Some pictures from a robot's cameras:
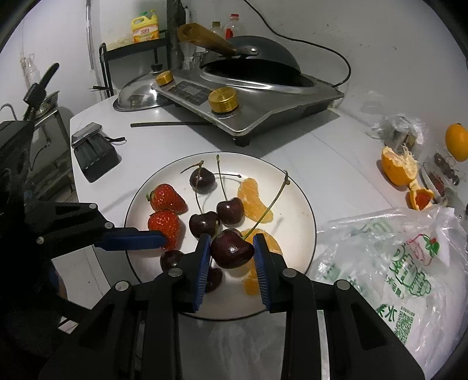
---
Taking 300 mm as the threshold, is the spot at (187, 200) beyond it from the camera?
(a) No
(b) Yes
a
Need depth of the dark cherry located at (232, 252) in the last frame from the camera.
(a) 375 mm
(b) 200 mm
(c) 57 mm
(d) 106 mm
d
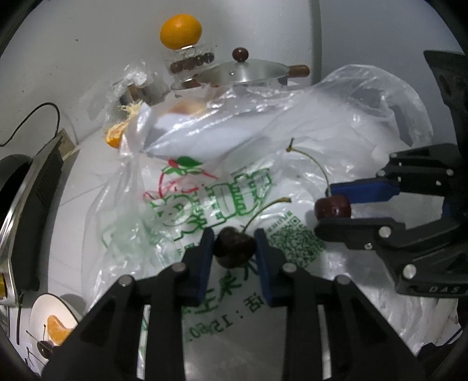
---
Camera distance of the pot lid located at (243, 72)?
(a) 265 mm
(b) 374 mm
a
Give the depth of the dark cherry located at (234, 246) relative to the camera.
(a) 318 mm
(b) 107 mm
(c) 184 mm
b
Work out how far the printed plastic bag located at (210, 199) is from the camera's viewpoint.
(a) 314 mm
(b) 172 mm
b
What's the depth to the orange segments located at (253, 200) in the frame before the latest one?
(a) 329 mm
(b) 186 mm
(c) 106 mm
b
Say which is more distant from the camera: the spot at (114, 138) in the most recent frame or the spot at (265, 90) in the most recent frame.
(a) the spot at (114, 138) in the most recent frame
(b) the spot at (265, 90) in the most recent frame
a
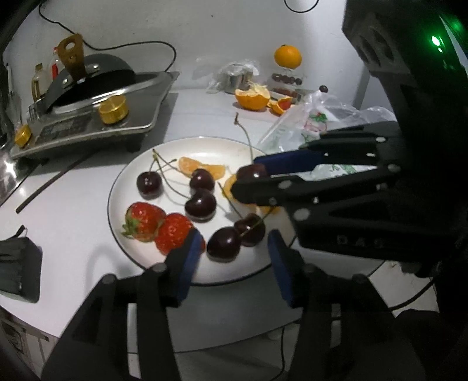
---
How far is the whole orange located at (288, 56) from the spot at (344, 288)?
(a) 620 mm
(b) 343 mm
a
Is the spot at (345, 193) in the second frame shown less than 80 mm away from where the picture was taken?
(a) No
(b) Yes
a
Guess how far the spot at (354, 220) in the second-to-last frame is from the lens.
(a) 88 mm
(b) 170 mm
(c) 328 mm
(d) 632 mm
a
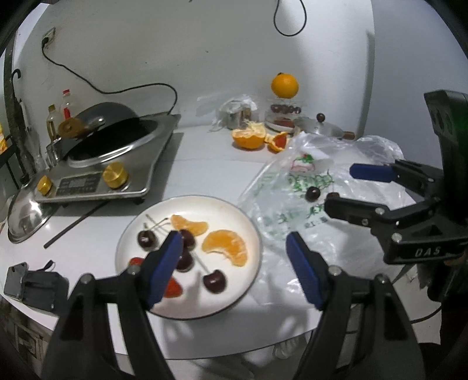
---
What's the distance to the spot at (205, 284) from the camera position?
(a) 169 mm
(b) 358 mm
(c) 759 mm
a
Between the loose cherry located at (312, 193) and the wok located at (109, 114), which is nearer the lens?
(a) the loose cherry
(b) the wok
a
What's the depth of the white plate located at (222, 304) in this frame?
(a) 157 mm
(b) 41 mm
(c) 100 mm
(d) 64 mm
a
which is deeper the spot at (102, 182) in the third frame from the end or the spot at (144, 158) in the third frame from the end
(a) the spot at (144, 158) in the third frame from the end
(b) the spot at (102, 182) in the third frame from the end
b
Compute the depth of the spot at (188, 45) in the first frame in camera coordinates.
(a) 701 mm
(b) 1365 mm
a
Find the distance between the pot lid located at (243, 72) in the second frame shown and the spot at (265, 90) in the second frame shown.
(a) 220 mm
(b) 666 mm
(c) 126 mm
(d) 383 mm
a
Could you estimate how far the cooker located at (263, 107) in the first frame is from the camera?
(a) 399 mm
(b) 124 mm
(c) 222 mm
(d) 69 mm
c
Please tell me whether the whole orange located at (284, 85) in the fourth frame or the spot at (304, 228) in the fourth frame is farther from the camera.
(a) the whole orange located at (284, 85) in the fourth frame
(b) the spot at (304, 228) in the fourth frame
a
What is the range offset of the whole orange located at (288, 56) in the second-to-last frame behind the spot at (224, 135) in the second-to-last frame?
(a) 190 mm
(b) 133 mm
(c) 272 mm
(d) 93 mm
b
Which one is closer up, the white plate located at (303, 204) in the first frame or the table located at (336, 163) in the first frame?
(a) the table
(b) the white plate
b
